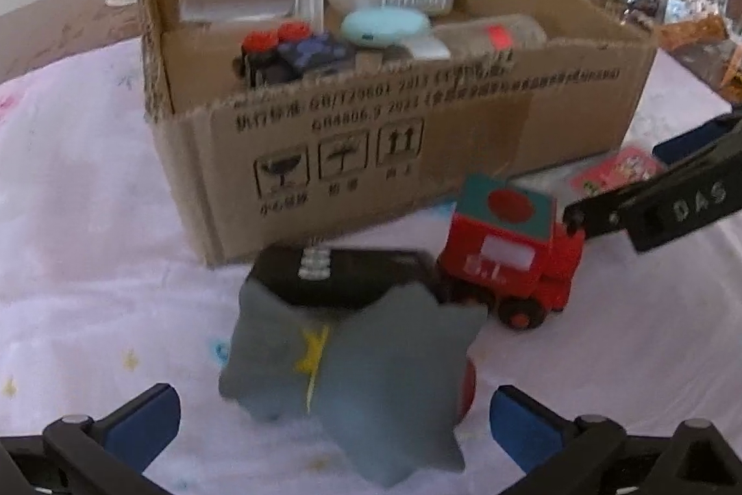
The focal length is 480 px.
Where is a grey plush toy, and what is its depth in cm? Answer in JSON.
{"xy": [380, 375], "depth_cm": 12.6}
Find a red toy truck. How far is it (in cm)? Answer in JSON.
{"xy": [510, 258], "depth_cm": 15.4}
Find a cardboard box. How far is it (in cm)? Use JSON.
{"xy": [301, 161], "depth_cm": 17.0}
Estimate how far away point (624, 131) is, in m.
0.24
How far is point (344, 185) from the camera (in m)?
0.19
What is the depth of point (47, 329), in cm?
17.3
